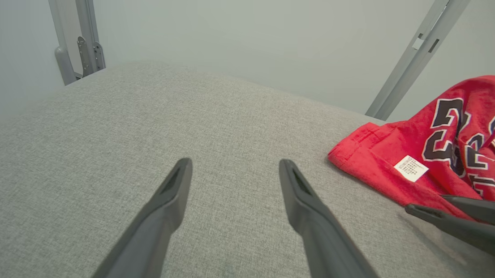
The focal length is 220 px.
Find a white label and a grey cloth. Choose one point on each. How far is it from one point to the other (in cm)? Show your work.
White label: pixel (411, 168), depth ~ 24.8 cm
Grey cloth: pixel (48, 184), depth ~ 18.7 cm
Gap in the image plane ~ 37.2 cm
Depth gap = 24.8 - 18.7 = 6.1 cm
Straight-line distance = sqrt(gap in the image plane**2 + depth gap**2) = sqrt(37.2**2 + 6.1**2) = 37.7 cm
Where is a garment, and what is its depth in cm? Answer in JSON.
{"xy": [446, 137], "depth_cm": 24.7}
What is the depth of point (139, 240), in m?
0.067
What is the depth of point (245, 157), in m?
0.243
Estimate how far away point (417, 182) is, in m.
0.234
